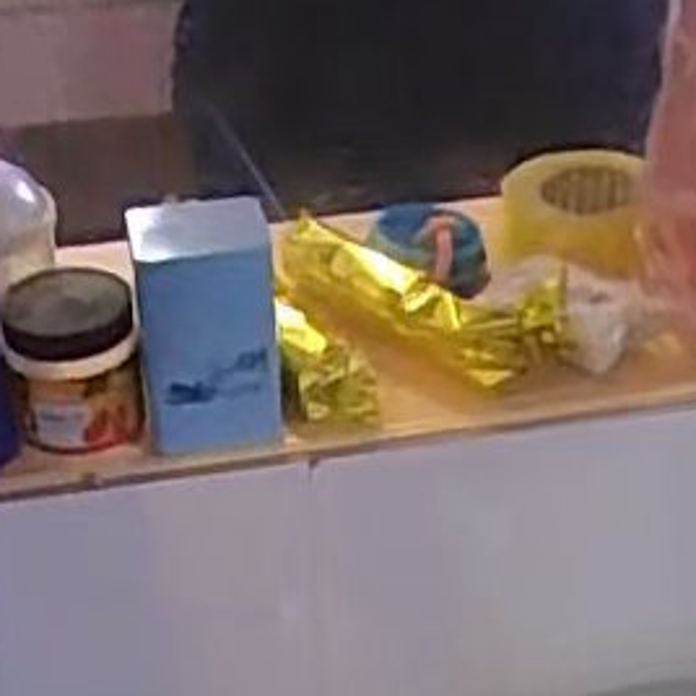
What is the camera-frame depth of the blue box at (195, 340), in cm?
90.0
